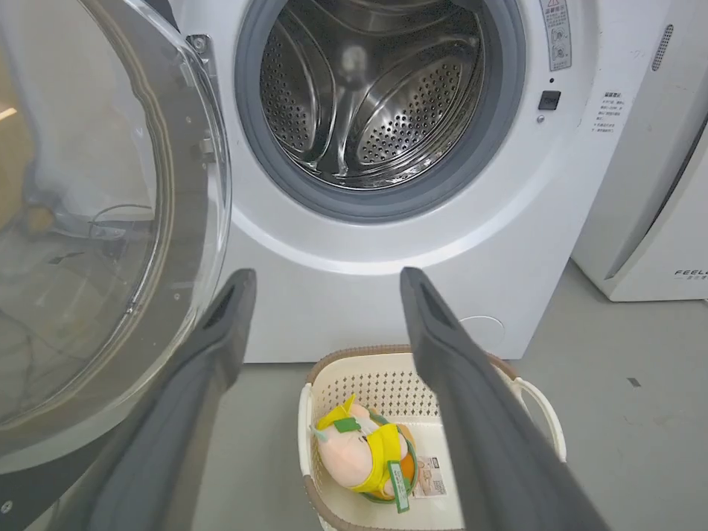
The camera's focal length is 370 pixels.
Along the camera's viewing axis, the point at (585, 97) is 43 cm out.
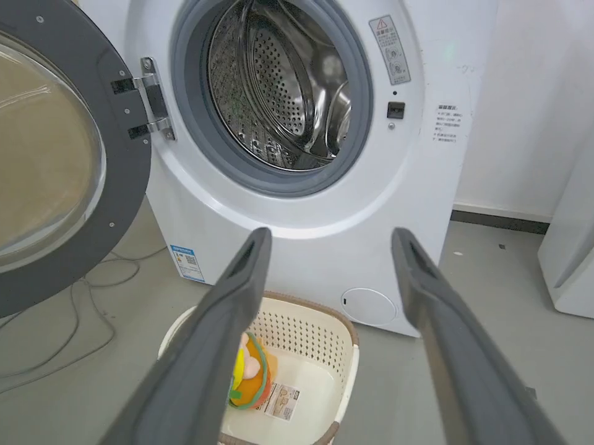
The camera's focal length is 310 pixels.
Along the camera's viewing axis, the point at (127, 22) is 48 cm out.
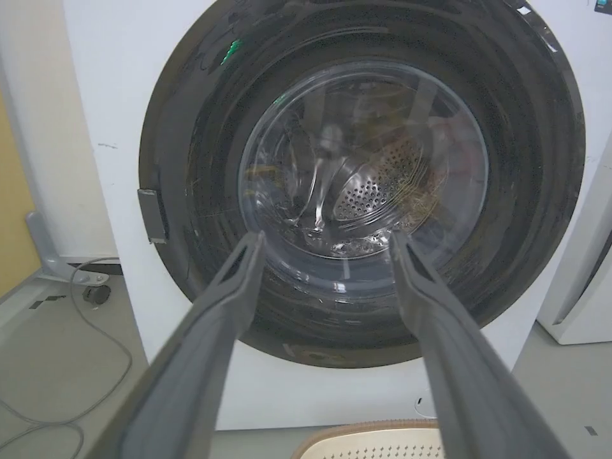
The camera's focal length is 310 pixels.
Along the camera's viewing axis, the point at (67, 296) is 97 cm out.
